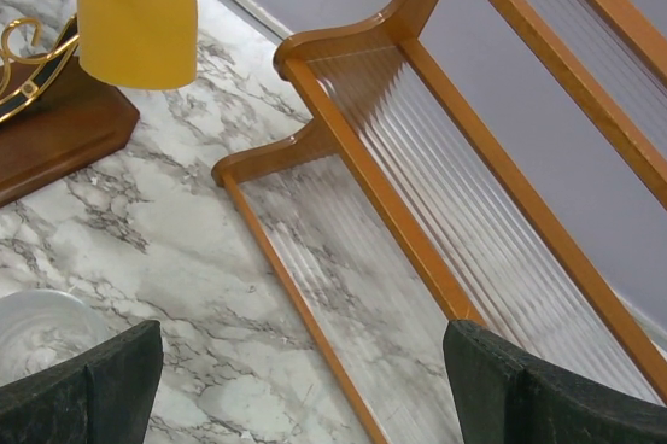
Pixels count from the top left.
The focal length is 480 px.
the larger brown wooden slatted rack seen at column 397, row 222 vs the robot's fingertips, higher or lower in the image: higher
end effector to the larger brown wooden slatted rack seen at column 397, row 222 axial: 6 inches
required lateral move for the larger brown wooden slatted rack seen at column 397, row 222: right
